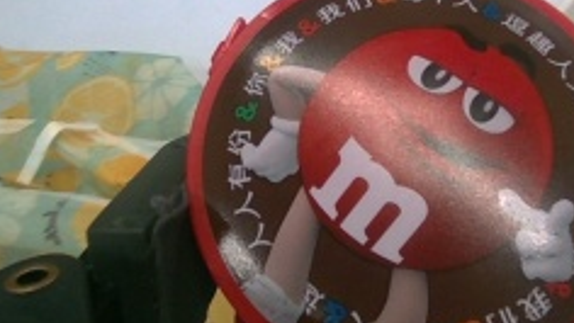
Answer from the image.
Of the spot at (176, 132) and the spot at (327, 285), is the latter farther from the camera? True or false? false
What's the camera depth reading for the spot at (229, 234)? (in m) Use a full sentence. Along the camera's viewing axis, the spot at (229, 234) is 0.075 meters out.
Is the separation between the spot at (198, 253) and the camera under 0.2 meters? True or false? true
Depth reading at the spot at (346, 200)? (in m) Tell me briefly. The spot at (346, 200) sits 0.073 meters from the camera.
how far is the round red container at (414, 180) from the spot at (383, 299) in real life
(in m) Use a full sentence. A string stretched from the spot at (383, 299) to the round red container at (414, 180) would measure 0.017 meters.
Depth of the round red container at (414, 180) from the viewer? (in m) Use a full sentence. The z-distance from the camera to the round red container at (414, 180) is 0.072 meters.
How far does the spot at (125, 42) lie from the point of view of this shot? (in m) Use a full sentence. The distance between the lens and the spot at (125, 42) is 0.355 meters.
